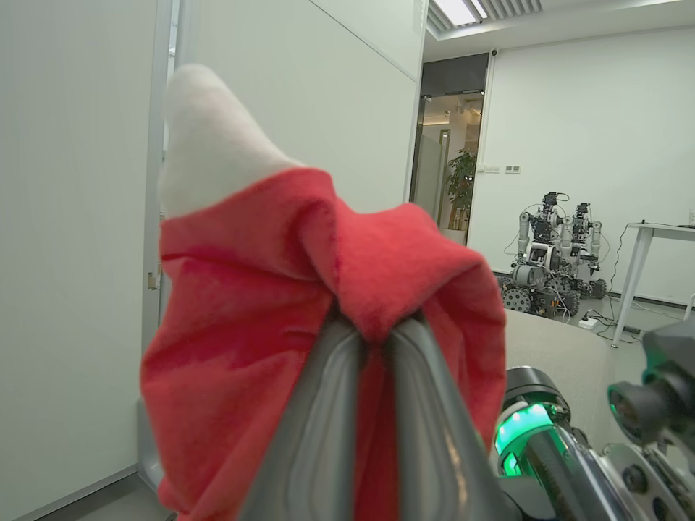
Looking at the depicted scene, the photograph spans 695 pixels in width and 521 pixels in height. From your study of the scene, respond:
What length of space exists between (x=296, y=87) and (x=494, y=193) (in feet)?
13.353

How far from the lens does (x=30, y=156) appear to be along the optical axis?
0.562 m

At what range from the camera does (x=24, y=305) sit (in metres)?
0.591

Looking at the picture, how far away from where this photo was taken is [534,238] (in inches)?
117.45

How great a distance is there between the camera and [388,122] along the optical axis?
1407mm

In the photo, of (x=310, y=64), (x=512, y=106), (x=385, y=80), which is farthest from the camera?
(x=512, y=106)

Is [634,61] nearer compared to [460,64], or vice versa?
[634,61]

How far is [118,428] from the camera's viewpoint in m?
0.747

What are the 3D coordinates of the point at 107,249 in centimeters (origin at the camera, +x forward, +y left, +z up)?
(67.9, 44.8, 2.2)

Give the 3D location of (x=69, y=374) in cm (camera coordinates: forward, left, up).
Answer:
(66.0, 50.6, -20.8)

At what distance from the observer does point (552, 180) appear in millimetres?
4035

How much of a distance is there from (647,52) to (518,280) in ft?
10.119

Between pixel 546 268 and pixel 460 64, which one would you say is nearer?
pixel 546 268

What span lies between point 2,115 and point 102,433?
0.597 meters

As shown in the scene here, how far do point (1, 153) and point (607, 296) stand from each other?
435.2 centimetres

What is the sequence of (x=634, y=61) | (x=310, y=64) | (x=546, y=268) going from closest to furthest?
(x=310, y=64)
(x=546, y=268)
(x=634, y=61)

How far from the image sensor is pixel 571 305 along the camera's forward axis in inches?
106.48

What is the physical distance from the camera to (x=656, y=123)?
3.394 metres

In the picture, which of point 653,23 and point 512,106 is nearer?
point 653,23

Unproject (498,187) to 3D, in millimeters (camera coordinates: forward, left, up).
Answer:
(4451, -1968, 954)

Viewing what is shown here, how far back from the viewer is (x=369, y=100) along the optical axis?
1.278 metres

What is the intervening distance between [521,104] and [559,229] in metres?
2.164

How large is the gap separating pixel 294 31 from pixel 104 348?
903 millimetres
